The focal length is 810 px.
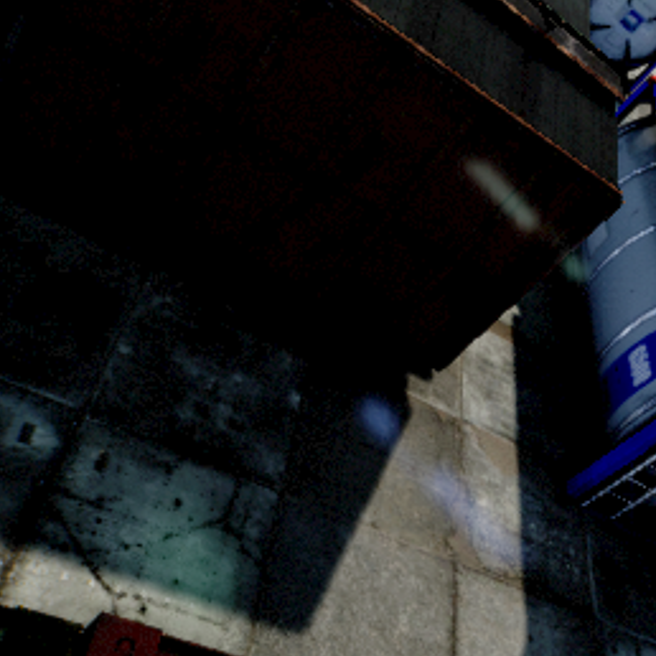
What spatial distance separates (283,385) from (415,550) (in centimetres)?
219

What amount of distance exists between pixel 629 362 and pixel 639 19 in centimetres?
1430

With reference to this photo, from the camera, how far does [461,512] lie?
894cm

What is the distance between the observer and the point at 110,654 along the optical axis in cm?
328

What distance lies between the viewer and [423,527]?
853 cm

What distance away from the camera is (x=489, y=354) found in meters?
11.0

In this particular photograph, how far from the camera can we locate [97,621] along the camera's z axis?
3.34 m

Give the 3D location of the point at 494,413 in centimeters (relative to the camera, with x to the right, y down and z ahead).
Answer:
(219, 110, 1029)

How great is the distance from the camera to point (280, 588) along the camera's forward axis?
7.31 metres

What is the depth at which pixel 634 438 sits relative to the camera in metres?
9.16

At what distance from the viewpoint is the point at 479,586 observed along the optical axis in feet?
27.7

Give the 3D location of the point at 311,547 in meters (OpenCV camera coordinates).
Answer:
(-0.09, 2.04, 7.72)

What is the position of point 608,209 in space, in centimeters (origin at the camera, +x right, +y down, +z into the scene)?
(278, -117, 762)

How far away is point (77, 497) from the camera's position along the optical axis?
6.96 metres

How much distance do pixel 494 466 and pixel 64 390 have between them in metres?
4.87
